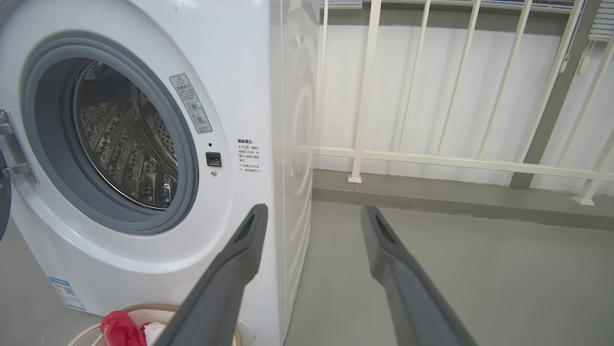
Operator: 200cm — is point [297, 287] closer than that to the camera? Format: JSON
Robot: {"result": true}
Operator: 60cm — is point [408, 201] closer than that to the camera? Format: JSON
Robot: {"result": false}
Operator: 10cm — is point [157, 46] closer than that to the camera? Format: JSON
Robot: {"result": false}
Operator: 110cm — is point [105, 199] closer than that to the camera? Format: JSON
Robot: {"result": true}
